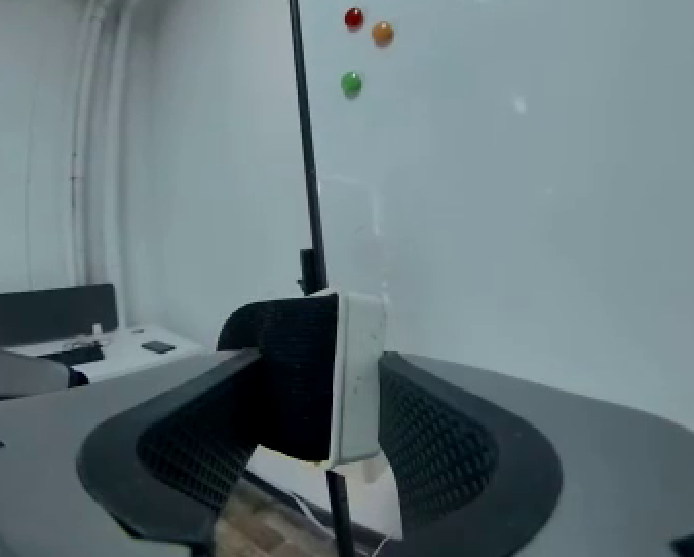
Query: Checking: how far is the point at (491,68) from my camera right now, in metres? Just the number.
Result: 0.266
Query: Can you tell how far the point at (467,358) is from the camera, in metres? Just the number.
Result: 0.357
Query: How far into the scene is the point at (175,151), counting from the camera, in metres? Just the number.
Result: 1.324
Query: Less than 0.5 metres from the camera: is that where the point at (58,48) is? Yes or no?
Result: no
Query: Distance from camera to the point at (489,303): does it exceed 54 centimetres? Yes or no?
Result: no
